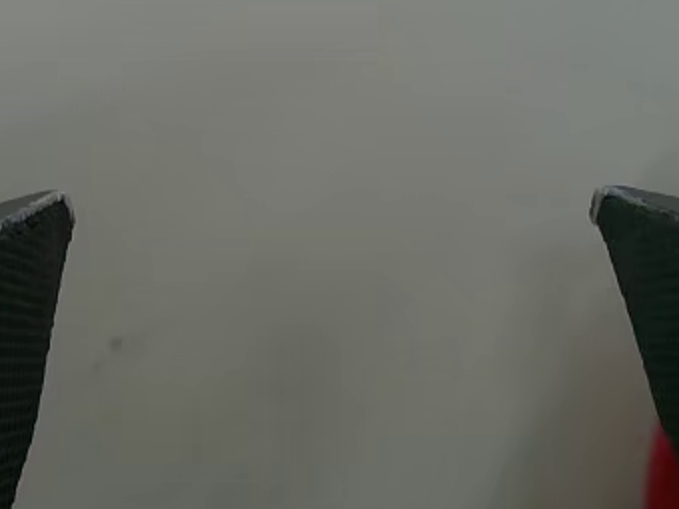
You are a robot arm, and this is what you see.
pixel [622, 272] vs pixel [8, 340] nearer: pixel [8, 340]
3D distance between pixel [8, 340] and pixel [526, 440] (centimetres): 12.0
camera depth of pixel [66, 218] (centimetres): 9.8
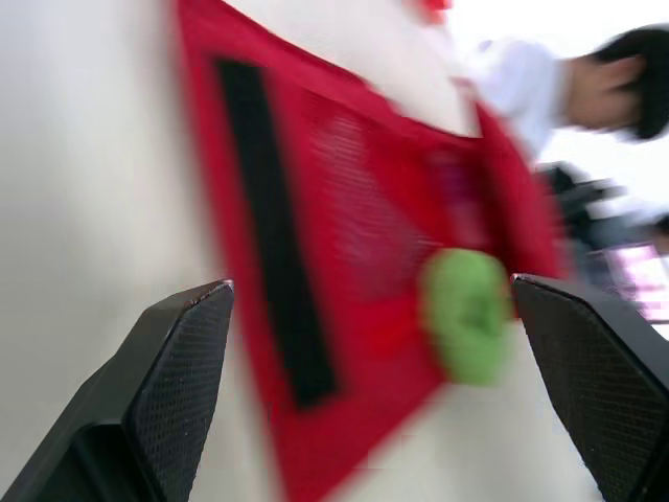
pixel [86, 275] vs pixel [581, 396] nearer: pixel [581, 396]
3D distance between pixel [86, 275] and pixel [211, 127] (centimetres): 6.5
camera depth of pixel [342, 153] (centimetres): 18.7
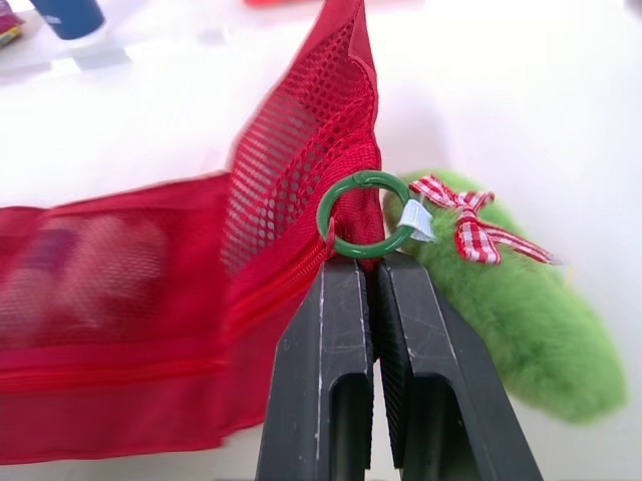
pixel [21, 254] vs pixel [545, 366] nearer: pixel [545, 366]
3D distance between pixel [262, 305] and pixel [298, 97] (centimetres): 8.3
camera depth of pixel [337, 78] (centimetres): 14.2
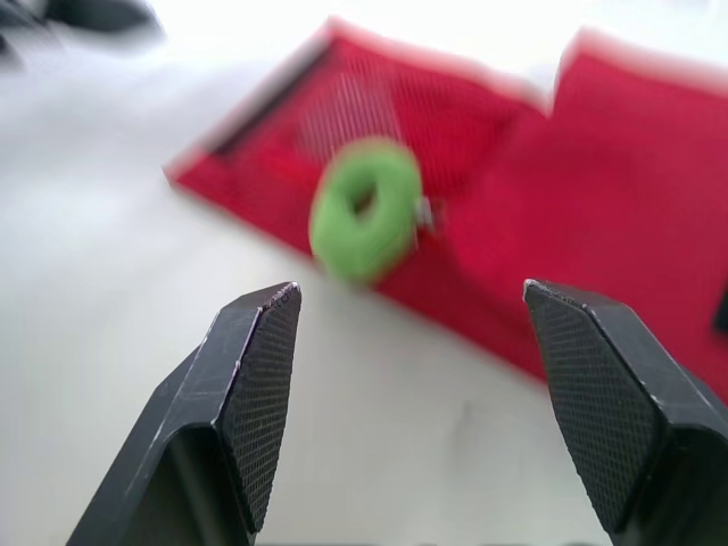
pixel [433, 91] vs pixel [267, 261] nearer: pixel [267, 261]
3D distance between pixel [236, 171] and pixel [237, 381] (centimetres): 23.1
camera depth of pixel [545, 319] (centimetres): 9.0
